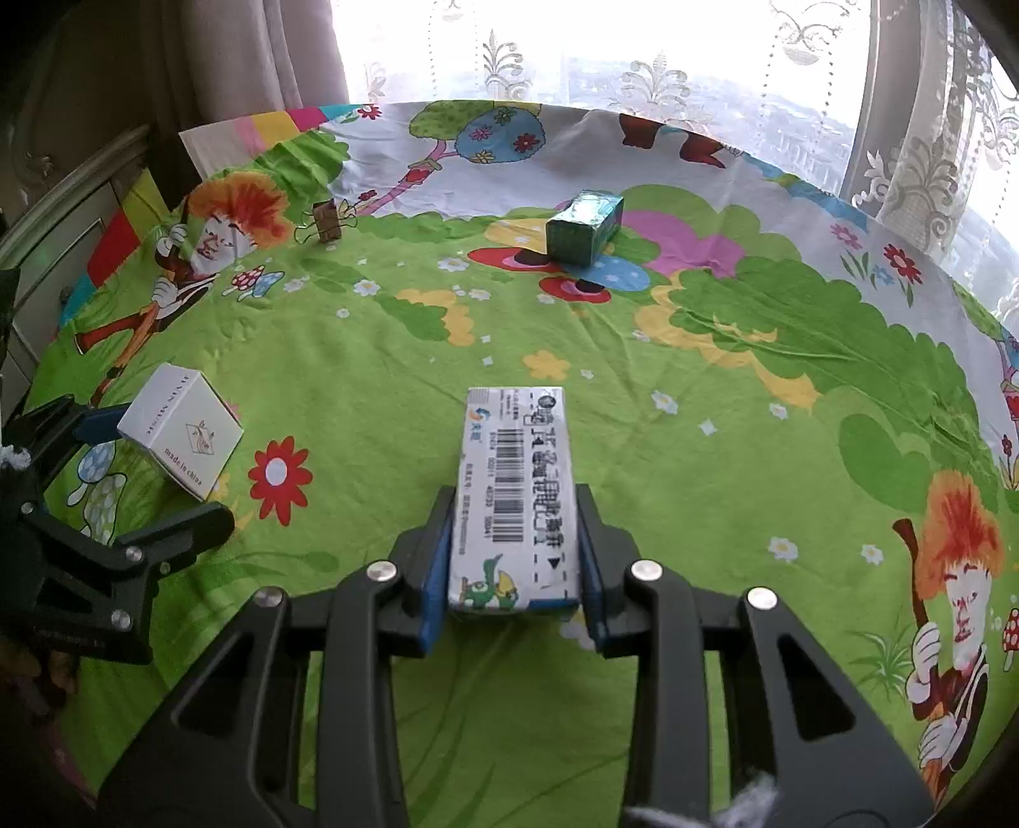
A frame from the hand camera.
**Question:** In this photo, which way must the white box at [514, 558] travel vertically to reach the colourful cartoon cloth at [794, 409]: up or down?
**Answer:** up

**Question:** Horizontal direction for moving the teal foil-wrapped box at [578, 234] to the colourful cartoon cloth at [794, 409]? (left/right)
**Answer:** right

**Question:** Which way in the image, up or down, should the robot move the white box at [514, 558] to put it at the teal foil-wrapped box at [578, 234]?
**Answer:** up

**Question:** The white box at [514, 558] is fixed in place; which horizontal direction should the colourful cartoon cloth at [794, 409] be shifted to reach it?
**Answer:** left

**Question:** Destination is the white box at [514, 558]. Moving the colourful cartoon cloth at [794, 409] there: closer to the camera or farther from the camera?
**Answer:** closer

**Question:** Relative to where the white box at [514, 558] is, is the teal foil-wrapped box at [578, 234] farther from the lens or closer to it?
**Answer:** farther

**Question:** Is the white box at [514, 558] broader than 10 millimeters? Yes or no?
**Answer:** yes

